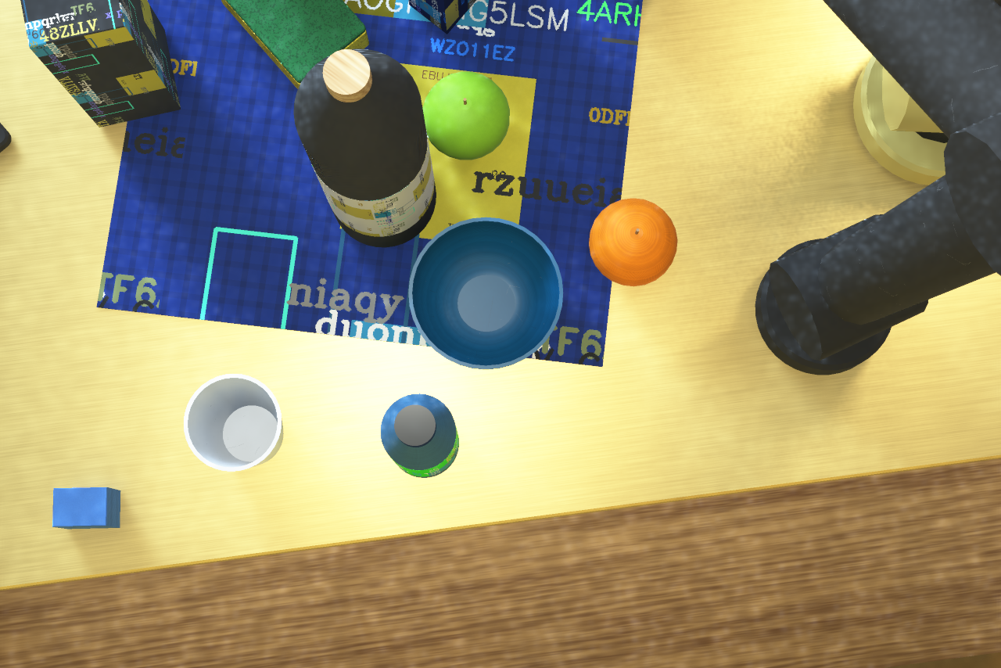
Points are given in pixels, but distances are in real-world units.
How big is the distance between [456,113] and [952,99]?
52.6 cm

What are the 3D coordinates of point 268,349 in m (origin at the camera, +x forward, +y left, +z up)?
(1.251, 0.191, -0.013)

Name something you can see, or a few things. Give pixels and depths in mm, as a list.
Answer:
- bottle (420, 435): 1100 mm
- block (86, 508): 1186 mm

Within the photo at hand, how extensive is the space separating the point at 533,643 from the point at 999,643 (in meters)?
0.577

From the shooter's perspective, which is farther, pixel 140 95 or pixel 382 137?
pixel 140 95

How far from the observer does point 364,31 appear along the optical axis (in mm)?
1256

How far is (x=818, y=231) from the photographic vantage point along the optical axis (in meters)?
1.267

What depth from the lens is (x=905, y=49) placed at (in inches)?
31.15

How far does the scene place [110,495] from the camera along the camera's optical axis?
1199mm

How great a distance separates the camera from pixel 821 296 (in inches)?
43.87

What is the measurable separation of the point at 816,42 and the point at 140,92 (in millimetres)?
566

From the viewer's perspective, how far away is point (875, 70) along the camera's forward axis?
1253 mm

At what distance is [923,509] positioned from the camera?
1.913m

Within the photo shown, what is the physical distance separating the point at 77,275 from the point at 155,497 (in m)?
0.196

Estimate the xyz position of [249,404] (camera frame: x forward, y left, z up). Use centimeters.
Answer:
(123.4, 20.4, -5.7)

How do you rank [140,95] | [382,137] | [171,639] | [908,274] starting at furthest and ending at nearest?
[171,639], [140,95], [382,137], [908,274]

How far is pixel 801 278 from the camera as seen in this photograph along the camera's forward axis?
3.675ft

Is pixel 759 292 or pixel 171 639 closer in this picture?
pixel 759 292
